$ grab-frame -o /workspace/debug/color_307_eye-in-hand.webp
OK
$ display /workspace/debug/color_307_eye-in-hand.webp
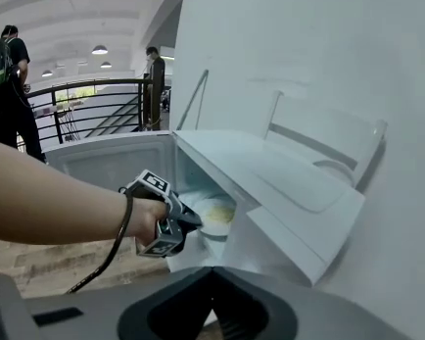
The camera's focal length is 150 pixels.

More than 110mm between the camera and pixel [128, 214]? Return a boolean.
true

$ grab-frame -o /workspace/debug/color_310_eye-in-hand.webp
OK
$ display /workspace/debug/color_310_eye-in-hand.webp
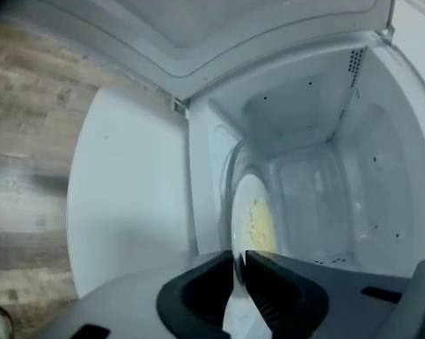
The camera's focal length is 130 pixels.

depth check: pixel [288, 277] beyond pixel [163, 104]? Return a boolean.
false

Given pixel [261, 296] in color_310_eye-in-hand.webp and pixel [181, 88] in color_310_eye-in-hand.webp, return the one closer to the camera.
Should be pixel [261, 296] in color_310_eye-in-hand.webp.

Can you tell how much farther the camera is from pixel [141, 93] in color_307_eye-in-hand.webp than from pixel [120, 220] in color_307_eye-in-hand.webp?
The gap is 2062mm.

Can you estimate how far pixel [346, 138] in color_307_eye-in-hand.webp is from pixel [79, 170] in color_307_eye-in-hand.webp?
Roughly 681mm in a straight line.

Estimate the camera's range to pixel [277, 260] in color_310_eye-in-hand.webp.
Pixel [277, 260] in color_310_eye-in-hand.webp sits about 64mm away.

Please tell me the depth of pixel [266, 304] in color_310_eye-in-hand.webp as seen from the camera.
I'd estimate 57mm.

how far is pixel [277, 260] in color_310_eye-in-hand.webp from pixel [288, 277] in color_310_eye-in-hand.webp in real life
Straight line: 18mm.

